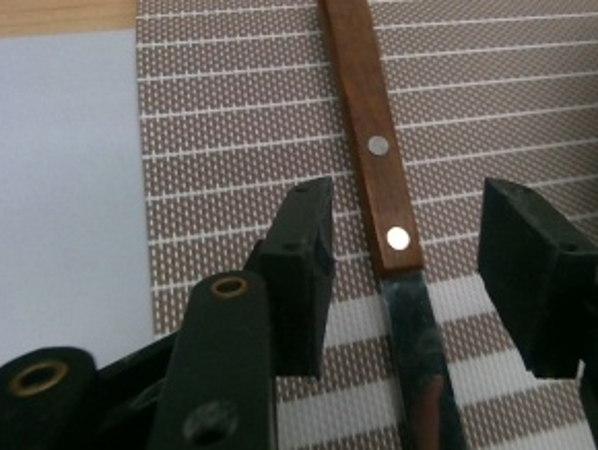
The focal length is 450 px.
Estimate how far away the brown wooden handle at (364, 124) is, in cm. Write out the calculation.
Physical size: about 1.4 cm
Edge pixels: (346, 128), (391, 119)
Size in the image = sqrt((391 - 346)^2 + (128 - 119)^2) = 46 px
Depth = focal length * physical size / size in the image = 450 * 1.4 / 46 = 13.7 cm
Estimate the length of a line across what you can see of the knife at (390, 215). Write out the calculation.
Physical size: about 1.3 cm
Edge pixels: (365, 221), (412, 211)
Size in the image = sqrt((412 - 365)^2 + (221 - 211)^2) = 48 px
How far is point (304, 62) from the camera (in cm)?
15.0
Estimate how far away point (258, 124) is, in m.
0.14
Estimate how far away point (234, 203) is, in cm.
13.2
